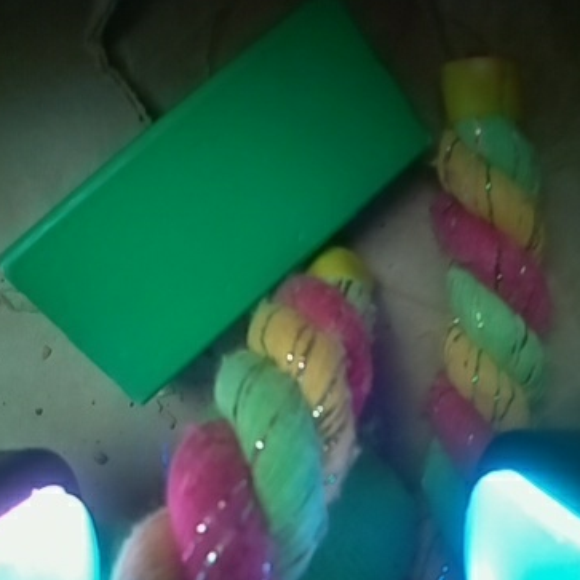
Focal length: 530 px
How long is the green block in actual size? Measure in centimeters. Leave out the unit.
6.1
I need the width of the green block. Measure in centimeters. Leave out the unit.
2.8
